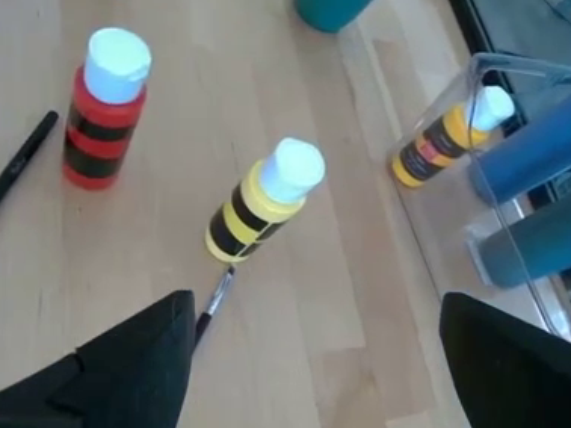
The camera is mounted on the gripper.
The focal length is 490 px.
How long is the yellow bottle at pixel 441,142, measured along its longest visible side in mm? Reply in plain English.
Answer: I'd guess 103 mm.
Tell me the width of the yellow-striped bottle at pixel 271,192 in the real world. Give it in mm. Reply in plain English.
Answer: About 31 mm, judging by the image.
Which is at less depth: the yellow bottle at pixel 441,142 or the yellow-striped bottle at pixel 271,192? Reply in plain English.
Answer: The yellow-striped bottle is closest.
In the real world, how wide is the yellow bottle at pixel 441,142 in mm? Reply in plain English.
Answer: About 31 mm.
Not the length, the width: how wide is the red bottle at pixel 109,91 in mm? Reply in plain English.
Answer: Maybe 30 mm.
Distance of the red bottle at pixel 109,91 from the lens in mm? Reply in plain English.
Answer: Estimated at 220 mm.
